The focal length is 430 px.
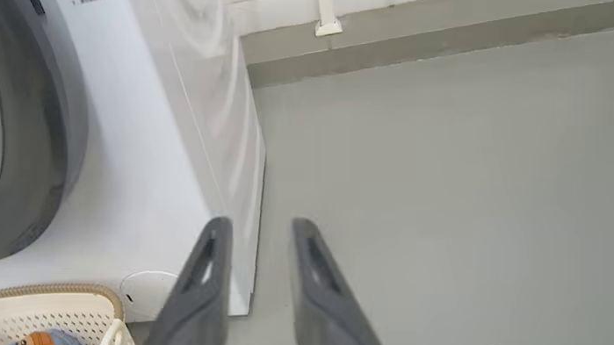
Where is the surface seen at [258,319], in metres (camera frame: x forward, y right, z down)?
(0.593, -0.067, 0.200)

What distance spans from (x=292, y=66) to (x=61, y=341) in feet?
2.629

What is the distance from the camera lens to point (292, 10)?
1.196m

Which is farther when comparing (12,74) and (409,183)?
(409,183)

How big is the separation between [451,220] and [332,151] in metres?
0.274

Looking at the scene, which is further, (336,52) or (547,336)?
(336,52)

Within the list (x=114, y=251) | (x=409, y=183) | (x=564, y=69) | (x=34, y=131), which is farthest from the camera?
(x=564, y=69)

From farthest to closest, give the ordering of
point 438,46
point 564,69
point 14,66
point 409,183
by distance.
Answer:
point 438,46 > point 564,69 > point 409,183 > point 14,66

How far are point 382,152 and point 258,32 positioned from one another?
611 mm

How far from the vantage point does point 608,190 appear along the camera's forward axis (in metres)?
0.681

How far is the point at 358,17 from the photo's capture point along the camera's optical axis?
4.025 feet

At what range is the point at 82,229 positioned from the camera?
1.547 feet

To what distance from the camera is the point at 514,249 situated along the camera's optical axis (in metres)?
0.625

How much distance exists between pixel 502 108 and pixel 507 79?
118 millimetres

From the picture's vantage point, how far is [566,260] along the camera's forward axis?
60.0cm

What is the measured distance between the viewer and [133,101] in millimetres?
375

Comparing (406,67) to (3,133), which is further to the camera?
(406,67)

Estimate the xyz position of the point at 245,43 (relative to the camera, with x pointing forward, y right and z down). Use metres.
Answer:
(1.207, -0.174, -0.362)

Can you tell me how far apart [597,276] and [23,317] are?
0.727 meters

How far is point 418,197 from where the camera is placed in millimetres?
734

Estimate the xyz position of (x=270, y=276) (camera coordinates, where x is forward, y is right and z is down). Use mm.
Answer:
(650, -55, 153)

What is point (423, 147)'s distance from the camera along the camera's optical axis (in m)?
0.834

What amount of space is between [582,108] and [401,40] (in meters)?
0.407
